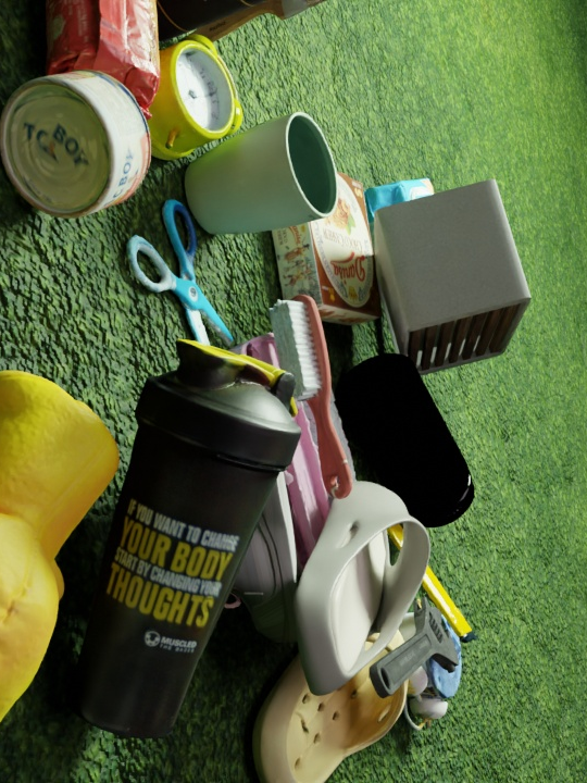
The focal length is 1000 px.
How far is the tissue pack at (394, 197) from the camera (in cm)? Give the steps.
Edge pixels: (368, 217), (429, 179)
Real size across the view ≈ 8.3 cm
Apparent size = sqrt((429 - 368)^2 + (217 - 179)^2) = 72 px
Distance from the camera = focal length * real size / apparent size = 1000 * 8.3 / 72 = 115.3 cm
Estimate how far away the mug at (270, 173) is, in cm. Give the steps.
Edge pixels: (188, 204), (333, 157)
Real size across the view ≈ 12.3 cm
Apparent size = sqrt((333 - 188)^2 + (204 - 157)^2) = 152 px
Distance from the camera = focal length * real size / apparent size = 1000 * 12.3 / 152 = 80.9 cm
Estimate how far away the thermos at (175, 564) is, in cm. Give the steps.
Edge pixels: (238, 355), (130, 737)
Real size across the view ≈ 23.0 cm
Apparent size = sqrt((238 - 130)^2 + (737 - 355)^2) = 397 px
Distance from the camera = focal length * real size / apparent size = 1000 * 23.0 / 397 = 57.9 cm
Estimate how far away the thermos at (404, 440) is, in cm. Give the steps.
Edge pixels: (361, 362), (445, 524)
Real size across the view ≈ 18.7 cm
Apparent size = sqrt((445 - 361)^2 + (524 - 362)^2) = 182 px
Distance from the camera = focal length * real size / apparent size = 1000 * 18.7 / 182 = 102.7 cm
